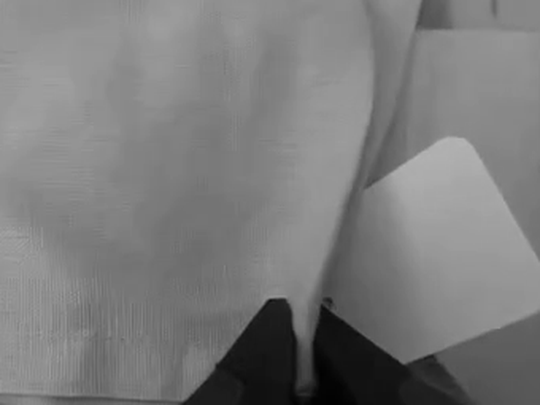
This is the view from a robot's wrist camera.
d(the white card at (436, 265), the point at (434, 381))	3 centimeters.
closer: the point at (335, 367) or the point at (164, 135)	The point at (335, 367).
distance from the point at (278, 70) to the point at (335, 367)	9 centimeters.
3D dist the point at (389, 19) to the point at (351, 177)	5 centimeters.
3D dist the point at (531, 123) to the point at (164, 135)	10 centimeters.
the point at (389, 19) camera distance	14 centimeters.
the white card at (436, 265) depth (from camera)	13 centimeters.
